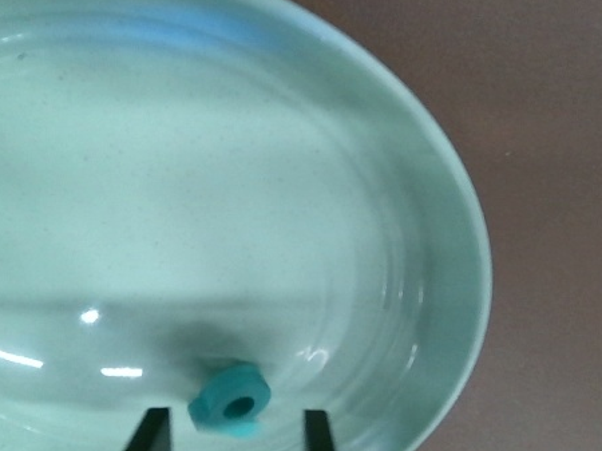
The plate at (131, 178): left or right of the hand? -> My answer: left.
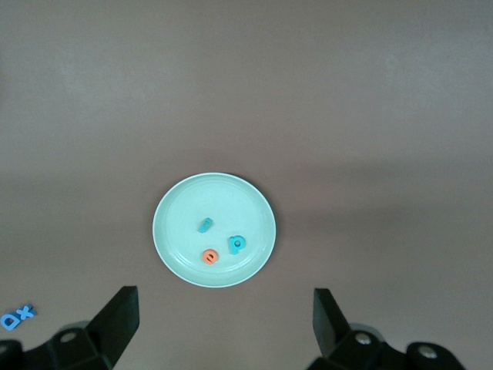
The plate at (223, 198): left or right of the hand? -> My answer: left.
